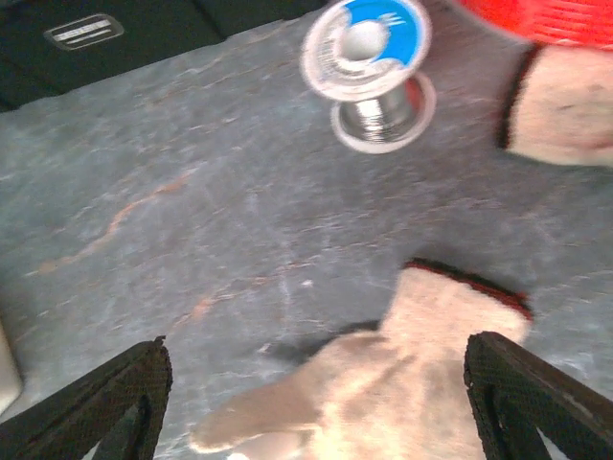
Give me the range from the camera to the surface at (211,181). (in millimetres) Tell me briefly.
Estimated at 274 mm.
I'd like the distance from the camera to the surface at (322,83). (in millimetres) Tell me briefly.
Close to 188 mm.
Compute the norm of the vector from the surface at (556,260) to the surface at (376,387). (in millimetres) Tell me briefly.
About 110 mm, straight-line.
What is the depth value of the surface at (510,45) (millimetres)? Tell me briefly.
About 222 mm from the camera.
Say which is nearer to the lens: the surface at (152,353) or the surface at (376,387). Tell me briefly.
The surface at (152,353) is nearer the lens.
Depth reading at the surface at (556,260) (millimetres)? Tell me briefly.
The camera is 185 mm from the surface at (556,260).
